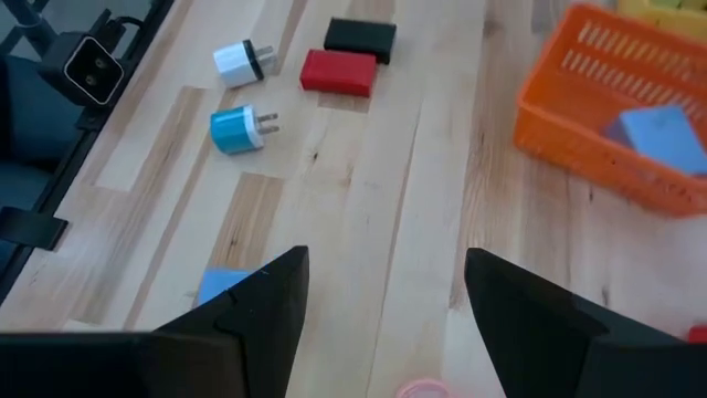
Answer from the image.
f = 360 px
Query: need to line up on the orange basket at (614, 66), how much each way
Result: Go 19.9cm to the right and 5.7cm up.
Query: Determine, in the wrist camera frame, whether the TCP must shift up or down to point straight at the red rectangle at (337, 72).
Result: Head up to aim at the red rectangle at (337, 72).
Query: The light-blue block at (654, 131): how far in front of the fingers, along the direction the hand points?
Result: The light-blue block at (654, 131): 16.0cm.
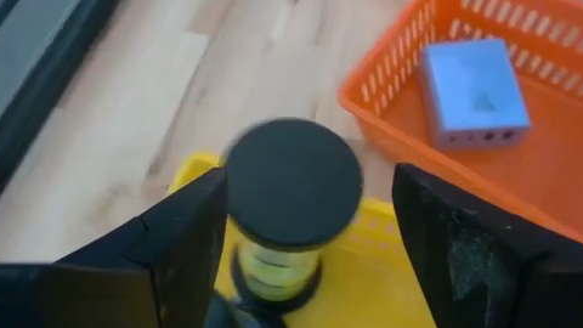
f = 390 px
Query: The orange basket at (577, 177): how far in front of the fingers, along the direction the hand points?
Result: The orange basket at (577, 177): 8.7cm.
